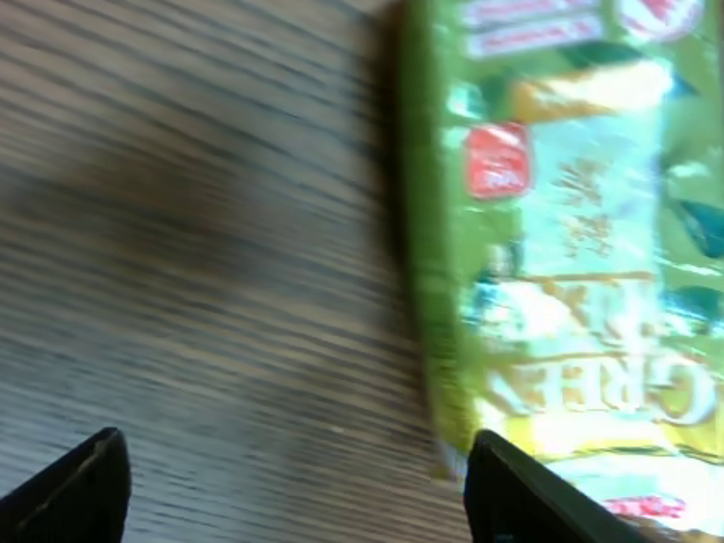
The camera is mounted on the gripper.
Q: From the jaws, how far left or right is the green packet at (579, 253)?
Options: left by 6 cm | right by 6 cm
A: right by 6 cm
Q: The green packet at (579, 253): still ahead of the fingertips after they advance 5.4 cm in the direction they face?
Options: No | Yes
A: No
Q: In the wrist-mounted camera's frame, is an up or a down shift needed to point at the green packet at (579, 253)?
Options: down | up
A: up
